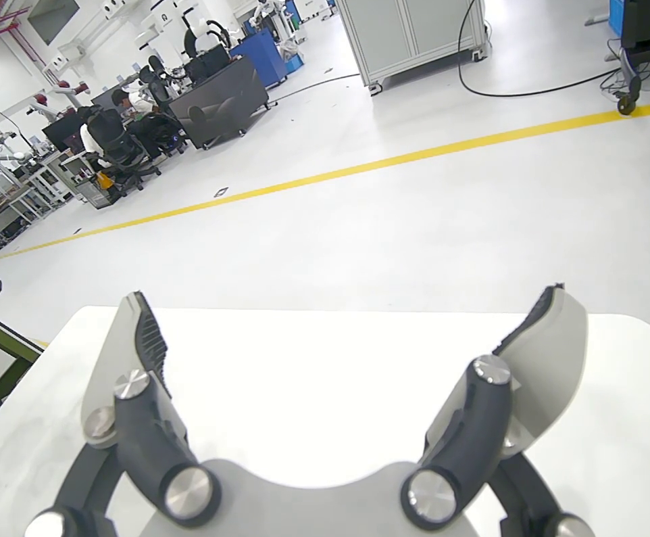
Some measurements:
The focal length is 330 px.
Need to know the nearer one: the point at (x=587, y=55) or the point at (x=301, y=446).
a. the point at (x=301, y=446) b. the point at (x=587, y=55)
a. the point at (x=301, y=446)

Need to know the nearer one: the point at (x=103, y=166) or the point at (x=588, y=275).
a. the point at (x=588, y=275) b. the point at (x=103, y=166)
a. the point at (x=588, y=275)

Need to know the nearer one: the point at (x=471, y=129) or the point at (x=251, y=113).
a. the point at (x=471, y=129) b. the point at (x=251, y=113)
a. the point at (x=471, y=129)

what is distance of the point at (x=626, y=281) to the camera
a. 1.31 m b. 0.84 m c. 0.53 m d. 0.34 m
b. 0.84 m

